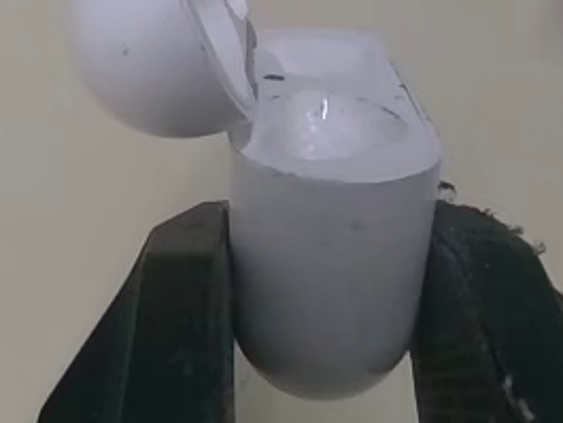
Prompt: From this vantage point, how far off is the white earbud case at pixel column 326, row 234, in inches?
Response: 2.9 in

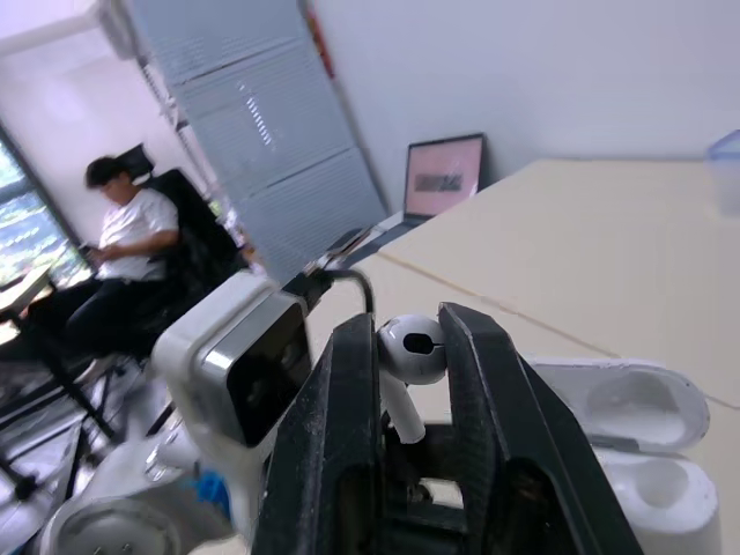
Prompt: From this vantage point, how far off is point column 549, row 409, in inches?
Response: 2.7 in

